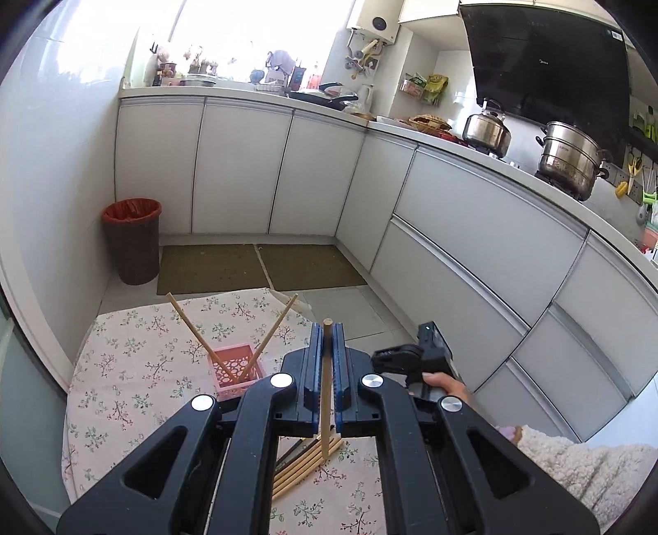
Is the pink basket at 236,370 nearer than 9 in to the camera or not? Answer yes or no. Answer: no
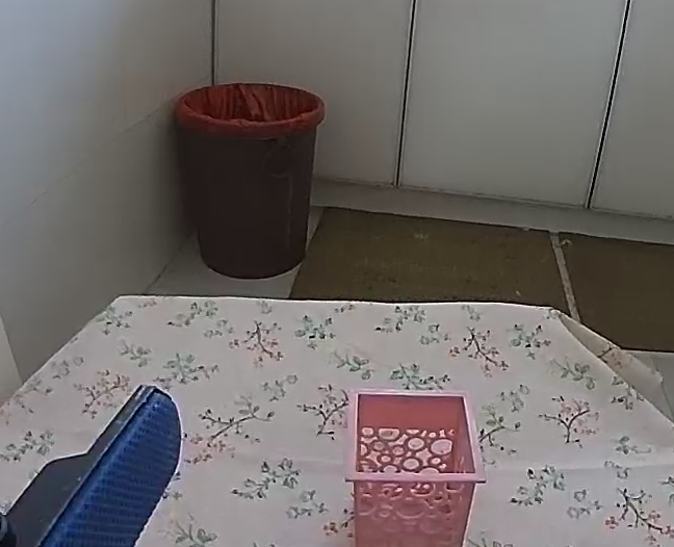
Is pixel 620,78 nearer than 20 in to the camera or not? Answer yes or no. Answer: no
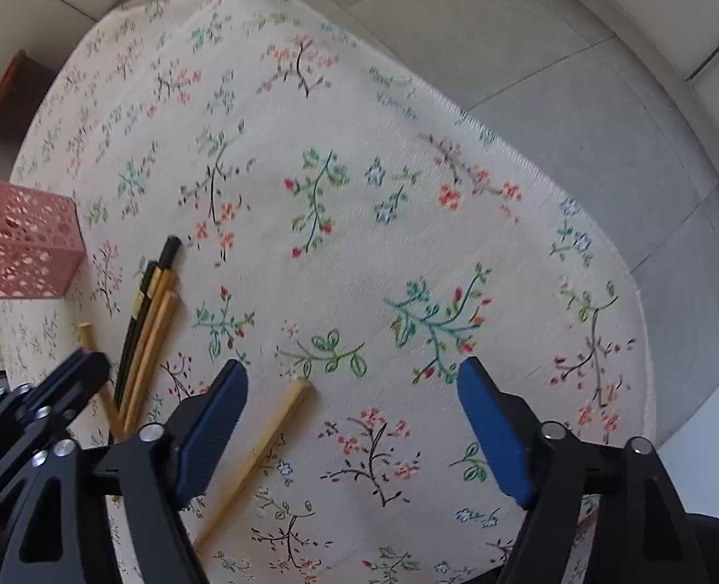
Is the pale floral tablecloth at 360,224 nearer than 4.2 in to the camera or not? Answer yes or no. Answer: no
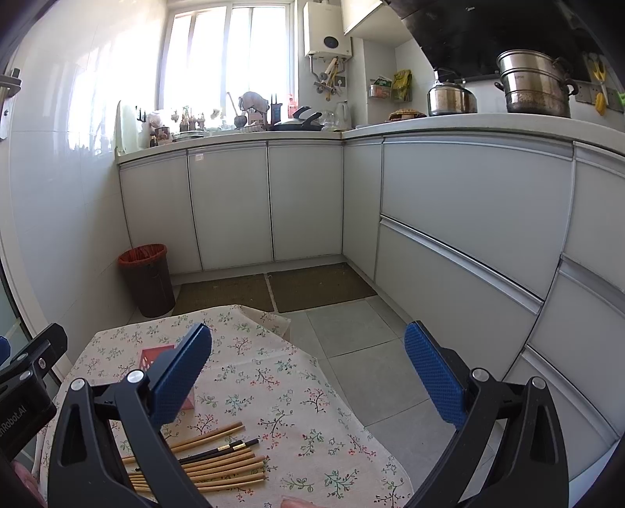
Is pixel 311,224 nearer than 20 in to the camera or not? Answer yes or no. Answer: no
